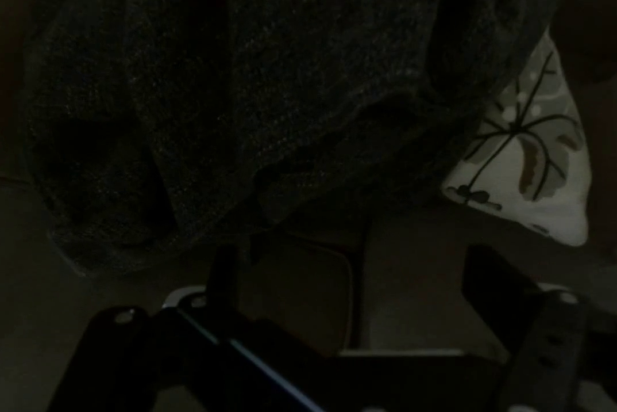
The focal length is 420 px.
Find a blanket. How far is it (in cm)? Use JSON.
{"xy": [259, 96], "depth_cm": 24.3}
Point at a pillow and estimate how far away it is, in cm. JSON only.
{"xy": [533, 152], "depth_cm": 28.8}
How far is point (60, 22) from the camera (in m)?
0.311
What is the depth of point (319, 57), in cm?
21.8
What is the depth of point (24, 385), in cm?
36.9
